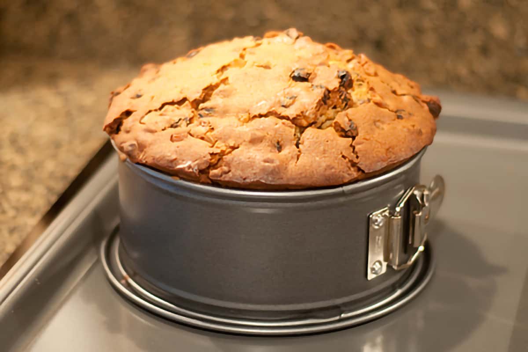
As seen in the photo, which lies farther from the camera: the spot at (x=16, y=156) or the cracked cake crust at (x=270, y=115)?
The spot at (x=16, y=156)
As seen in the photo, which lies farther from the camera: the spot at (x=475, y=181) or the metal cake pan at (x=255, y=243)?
The spot at (x=475, y=181)
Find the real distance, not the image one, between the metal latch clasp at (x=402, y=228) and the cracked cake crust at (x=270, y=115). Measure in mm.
108 millimeters
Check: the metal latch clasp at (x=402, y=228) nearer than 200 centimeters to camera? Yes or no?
Yes
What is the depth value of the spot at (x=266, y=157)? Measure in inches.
25.5 inches
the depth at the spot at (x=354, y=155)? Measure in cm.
65.9 centimeters
